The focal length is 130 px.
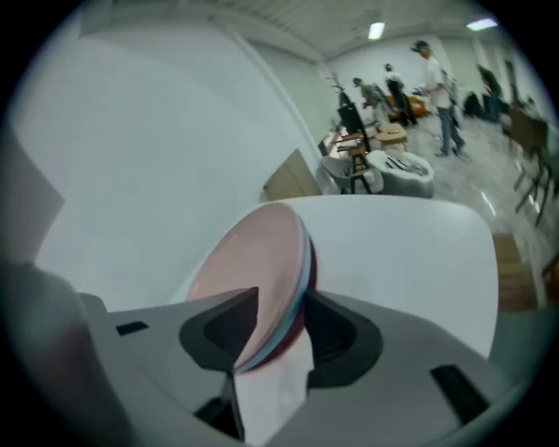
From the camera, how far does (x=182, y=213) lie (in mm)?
472

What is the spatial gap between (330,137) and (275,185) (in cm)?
210.1

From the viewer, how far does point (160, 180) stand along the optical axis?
0.399m

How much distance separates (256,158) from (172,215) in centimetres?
54.7

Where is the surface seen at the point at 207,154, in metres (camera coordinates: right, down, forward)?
(-0.343, -0.328, 0.534)

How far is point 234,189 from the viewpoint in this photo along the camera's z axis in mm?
641

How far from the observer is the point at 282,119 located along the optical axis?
0.922m

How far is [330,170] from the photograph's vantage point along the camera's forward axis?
1.251 meters

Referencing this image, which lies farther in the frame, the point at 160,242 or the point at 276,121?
the point at 276,121

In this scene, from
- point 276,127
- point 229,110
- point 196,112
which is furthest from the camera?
point 276,127

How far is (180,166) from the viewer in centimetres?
45.2

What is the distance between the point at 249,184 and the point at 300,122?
899 millimetres

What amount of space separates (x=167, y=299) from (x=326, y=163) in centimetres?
161.4

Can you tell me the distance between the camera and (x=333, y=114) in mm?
2367

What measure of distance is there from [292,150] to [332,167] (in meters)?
0.570

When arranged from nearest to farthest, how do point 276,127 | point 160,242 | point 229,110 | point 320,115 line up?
point 160,242 < point 229,110 < point 276,127 < point 320,115

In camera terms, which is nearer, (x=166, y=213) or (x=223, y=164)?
(x=166, y=213)

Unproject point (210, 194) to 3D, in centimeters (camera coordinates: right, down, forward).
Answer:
(-31.7, -13.4, 55.7)

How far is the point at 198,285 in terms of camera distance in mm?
205

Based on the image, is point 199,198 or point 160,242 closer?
point 160,242

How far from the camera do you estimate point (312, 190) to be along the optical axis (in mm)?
1134

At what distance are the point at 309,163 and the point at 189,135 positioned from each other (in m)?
1.014

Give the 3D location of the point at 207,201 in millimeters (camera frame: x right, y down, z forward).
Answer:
(-328, -100, 547)
